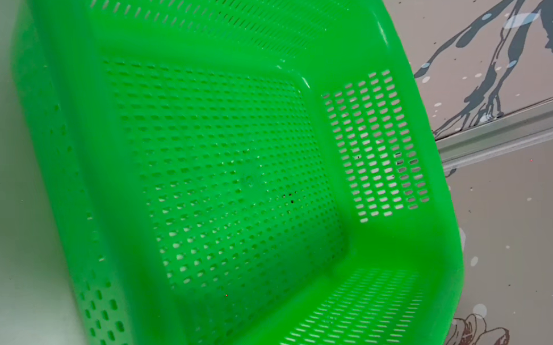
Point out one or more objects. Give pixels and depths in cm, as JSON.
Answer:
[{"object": "green basket", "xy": [47, 21], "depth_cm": 9.6}]

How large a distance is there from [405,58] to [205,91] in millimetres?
167

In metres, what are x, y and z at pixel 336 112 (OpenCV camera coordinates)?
(0.051, -0.049, 0.357)

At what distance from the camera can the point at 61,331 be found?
0.155 meters

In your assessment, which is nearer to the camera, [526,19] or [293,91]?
[293,91]

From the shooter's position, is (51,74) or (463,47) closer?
(51,74)

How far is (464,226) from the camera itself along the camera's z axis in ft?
2.079

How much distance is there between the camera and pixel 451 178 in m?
0.668

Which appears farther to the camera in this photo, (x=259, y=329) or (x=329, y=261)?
(x=329, y=261)

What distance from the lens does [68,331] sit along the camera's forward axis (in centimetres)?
15.8

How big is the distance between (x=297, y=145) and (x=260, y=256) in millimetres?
111

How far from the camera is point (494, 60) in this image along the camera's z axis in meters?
0.503

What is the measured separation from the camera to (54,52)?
9.5 centimetres

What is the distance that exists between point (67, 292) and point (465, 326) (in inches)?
23.50

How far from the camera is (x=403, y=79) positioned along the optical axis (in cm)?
33.0

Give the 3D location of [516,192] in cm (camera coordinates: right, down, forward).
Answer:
(34.5, 3.1, 60.6)

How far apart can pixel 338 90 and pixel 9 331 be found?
296 mm

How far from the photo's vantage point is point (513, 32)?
46.5cm
